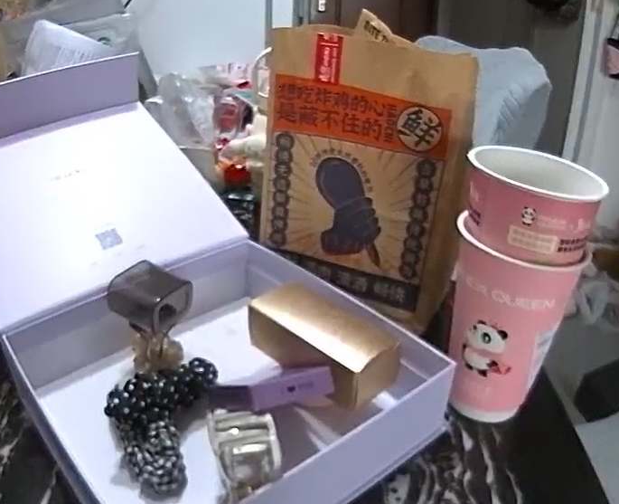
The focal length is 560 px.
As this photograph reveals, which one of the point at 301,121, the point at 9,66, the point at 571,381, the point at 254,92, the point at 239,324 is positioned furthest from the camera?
the point at 571,381

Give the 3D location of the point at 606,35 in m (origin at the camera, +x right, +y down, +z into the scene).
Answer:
(1.043, -0.820, 1.692)

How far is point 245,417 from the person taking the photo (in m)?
0.29

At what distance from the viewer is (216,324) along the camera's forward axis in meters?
0.46

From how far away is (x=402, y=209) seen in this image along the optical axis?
1.366 ft

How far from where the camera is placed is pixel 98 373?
1.303ft

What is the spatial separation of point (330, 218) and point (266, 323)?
4.58 inches

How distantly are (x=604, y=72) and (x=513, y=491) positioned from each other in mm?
1897

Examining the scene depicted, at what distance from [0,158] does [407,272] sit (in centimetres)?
37.9

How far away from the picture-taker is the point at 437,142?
1.259 ft

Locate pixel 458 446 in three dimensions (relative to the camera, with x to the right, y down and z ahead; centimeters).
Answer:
(10.1, 12.8, 34.6)

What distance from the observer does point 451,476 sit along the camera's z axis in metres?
0.32

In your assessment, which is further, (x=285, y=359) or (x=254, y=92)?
(x=254, y=92)

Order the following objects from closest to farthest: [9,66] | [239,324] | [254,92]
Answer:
[239,324], [9,66], [254,92]

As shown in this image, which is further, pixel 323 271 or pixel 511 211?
pixel 323 271

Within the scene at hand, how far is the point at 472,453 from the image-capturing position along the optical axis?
0.34m

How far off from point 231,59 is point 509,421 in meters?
0.96

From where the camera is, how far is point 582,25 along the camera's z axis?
5.816 feet

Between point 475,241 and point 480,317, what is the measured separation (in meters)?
0.05

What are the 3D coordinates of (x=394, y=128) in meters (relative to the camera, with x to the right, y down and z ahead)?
(0.061, -0.090, 0.394)

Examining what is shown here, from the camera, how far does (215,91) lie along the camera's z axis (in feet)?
2.77

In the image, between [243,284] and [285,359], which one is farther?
[243,284]

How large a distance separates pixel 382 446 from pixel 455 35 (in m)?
3.66
